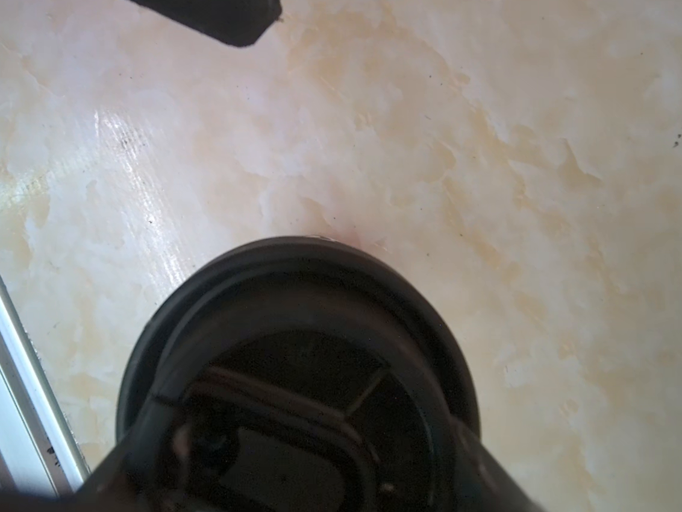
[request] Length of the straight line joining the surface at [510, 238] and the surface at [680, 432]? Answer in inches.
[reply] 5.0 in
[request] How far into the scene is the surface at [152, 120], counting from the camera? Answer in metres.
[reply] It's 0.192 m away.
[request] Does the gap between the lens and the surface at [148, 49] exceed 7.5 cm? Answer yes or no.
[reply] Yes.
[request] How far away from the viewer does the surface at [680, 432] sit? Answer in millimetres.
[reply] It's 238 mm away.
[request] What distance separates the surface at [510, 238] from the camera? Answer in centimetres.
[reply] I'd say 21.5 cm.
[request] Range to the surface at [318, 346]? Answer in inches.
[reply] The surface at [318, 346] sits about 3.5 in away.
